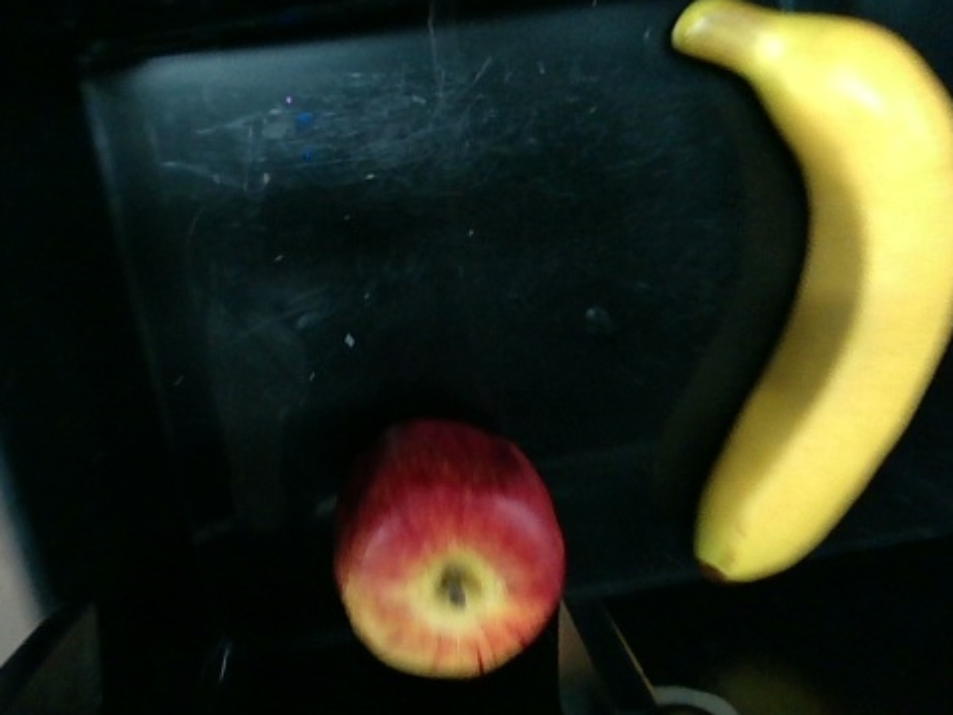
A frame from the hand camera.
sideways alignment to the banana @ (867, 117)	Right: 15 centimeters
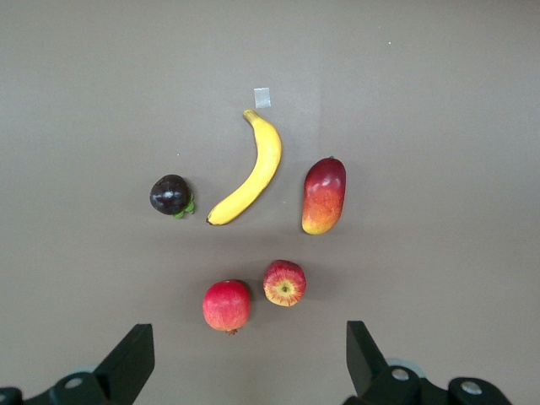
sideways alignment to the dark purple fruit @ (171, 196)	Left: 14 centimeters
